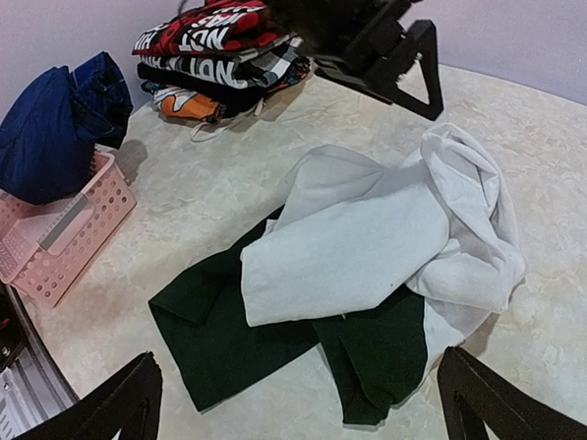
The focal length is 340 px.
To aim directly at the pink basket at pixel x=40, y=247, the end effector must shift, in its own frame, down.
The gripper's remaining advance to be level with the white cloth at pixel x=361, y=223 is 5.9 inches.
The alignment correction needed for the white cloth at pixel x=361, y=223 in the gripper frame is 1.8 inches right and 1.1 inches down.
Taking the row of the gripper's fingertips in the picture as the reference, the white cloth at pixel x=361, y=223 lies above it.
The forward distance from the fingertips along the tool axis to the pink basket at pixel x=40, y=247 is 7.4 inches.
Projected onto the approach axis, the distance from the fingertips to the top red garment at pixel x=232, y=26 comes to 15.1 inches.
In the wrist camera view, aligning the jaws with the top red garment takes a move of 3.2 inches left and 5.2 inches up.
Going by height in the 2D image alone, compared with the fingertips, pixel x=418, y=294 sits higher.
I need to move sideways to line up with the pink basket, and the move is 11.2 inches left.
